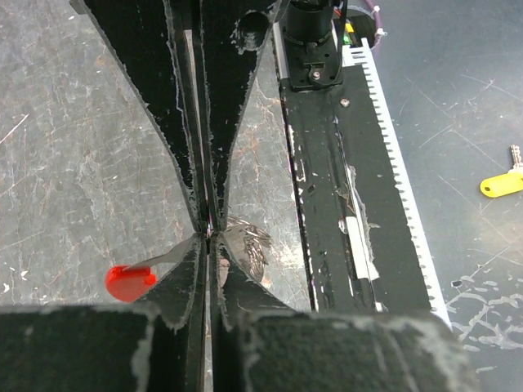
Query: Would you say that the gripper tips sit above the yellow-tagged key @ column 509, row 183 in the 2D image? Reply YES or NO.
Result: NO.
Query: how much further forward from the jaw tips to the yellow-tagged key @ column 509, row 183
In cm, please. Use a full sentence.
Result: To be level with the yellow-tagged key @ column 509, row 183, the gripper must still advance 17.4 cm.
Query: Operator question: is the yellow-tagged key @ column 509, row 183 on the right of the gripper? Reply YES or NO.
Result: YES
